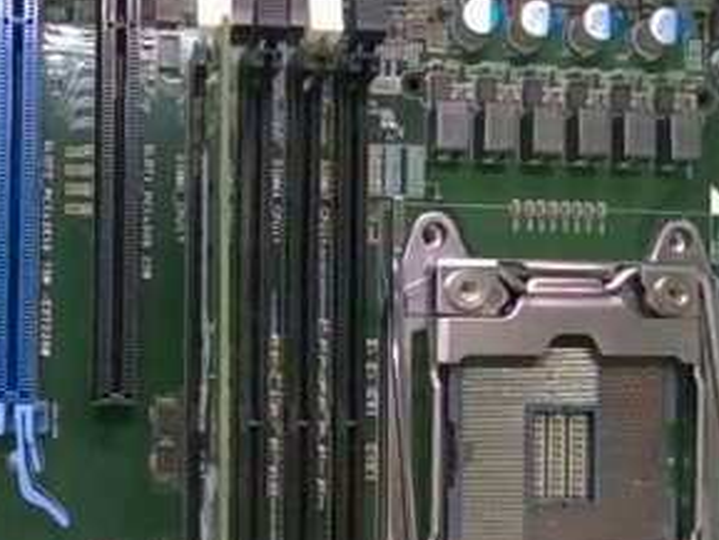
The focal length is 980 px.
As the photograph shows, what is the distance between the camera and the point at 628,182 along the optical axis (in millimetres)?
231

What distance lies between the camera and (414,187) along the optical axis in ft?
0.72

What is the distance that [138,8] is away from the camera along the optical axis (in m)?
0.20

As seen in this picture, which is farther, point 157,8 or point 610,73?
point 610,73

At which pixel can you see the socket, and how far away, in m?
[558, 444], 0.217 m

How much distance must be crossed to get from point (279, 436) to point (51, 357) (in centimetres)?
5.0

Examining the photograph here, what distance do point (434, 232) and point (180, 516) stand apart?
0.266 feet

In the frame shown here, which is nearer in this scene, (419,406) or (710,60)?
(419,406)

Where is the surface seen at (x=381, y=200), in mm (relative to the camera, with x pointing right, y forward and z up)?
(4, 216, 14)

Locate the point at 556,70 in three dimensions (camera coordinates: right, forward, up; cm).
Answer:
(4.2, 23.0, 4.3)

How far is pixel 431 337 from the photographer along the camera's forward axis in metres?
0.21

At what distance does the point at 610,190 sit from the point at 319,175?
0.215 feet

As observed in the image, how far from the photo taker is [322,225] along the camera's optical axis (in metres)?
0.21

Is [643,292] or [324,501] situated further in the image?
[643,292]

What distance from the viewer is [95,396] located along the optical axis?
19.2cm

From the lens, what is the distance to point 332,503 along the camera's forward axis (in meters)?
0.20

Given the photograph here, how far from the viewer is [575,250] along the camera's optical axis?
226mm
